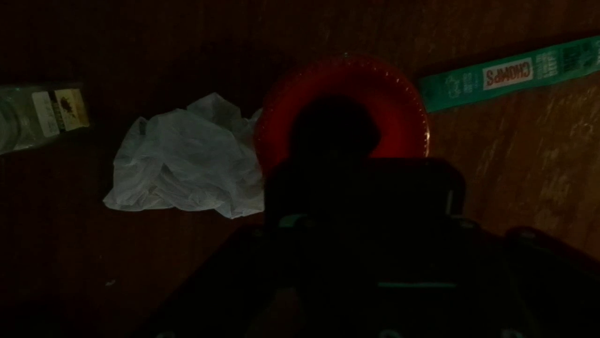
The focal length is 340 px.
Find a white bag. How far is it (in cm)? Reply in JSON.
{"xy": [188, 169], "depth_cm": 31.6}
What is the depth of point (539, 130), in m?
0.347
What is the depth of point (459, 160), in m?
0.350
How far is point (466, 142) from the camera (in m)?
0.344
